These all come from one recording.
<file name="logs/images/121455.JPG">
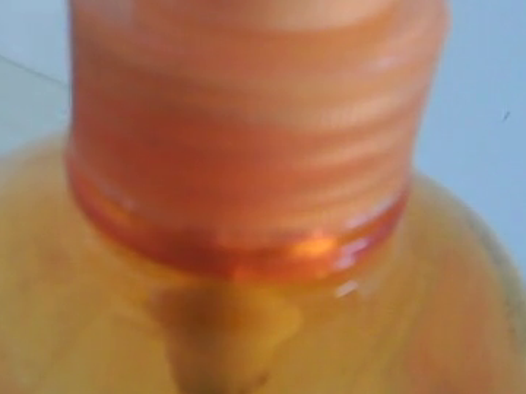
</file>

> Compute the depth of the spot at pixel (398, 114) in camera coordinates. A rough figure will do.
roughly 0.40 metres
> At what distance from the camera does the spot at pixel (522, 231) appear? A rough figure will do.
roughly 0.43 metres
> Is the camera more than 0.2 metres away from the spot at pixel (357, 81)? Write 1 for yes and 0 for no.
1
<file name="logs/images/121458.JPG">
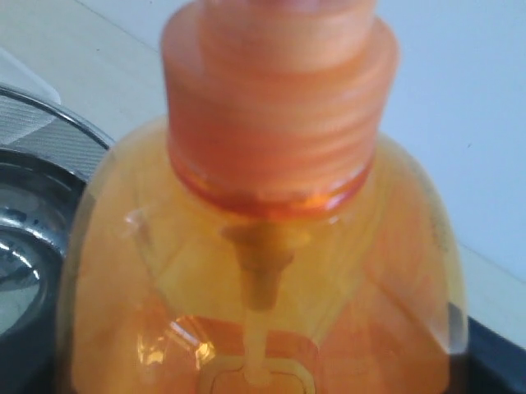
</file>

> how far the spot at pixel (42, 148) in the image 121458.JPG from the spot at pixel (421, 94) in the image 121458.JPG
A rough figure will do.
roughly 0.30 metres
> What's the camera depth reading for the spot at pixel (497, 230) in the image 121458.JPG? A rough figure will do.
roughly 0.41 metres
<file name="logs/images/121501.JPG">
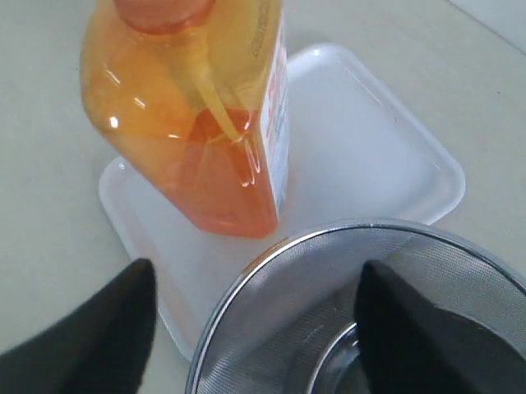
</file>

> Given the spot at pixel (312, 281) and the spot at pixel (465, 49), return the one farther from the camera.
the spot at pixel (465, 49)
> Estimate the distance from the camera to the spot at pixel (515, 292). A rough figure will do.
roughly 0.23 metres
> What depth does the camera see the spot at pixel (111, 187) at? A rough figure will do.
roughly 0.35 metres
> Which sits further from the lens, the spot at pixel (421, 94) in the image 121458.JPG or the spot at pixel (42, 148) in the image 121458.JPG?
the spot at pixel (421, 94) in the image 121458.JPG
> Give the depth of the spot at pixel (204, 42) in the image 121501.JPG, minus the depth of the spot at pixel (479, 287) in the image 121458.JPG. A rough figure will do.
-0.27 metres
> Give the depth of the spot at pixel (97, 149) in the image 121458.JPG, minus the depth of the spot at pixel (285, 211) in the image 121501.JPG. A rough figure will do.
-0.10 metres
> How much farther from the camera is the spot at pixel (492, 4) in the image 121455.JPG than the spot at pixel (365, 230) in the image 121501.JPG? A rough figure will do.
0.11 metres
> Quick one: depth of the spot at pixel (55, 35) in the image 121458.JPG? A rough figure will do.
roughly 0.39 metres
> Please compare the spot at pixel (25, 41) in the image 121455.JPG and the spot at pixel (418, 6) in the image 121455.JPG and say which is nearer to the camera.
the spot at pixel (418, 6) in the image 121455.JPG
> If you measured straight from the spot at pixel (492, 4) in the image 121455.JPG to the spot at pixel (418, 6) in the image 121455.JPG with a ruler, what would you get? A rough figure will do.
roughly 0.03 metres
